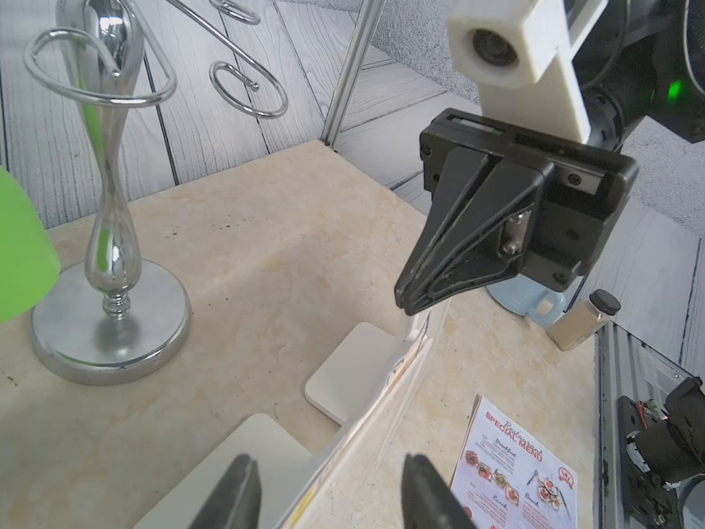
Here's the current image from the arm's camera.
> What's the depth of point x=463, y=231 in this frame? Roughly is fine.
0.16 m
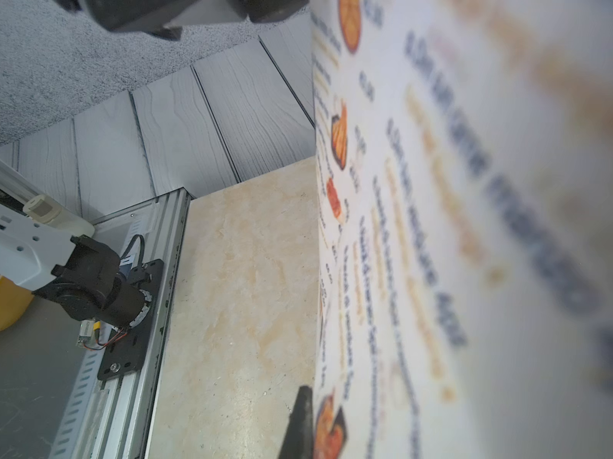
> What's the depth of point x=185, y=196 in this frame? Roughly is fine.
0.63 m
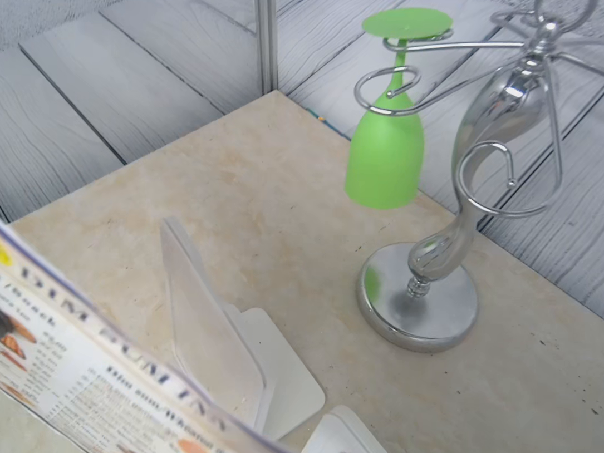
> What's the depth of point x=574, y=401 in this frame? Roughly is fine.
0.45 m
